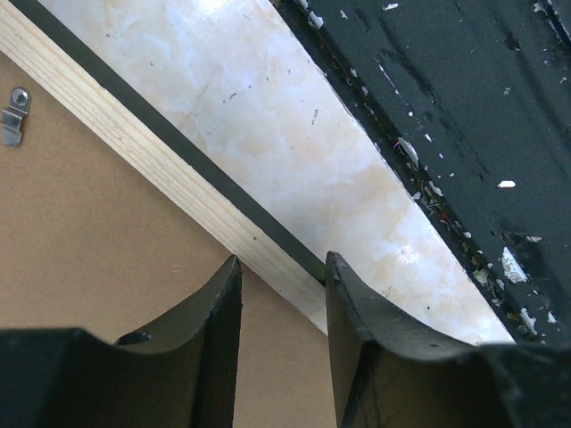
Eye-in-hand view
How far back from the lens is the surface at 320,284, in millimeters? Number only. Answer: 153
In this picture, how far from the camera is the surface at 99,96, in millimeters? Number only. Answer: 138
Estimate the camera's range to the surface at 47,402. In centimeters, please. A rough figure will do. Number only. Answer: 3
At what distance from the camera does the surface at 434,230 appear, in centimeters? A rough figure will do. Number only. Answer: 16
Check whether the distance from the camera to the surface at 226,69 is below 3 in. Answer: no
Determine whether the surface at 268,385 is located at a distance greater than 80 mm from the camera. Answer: yes
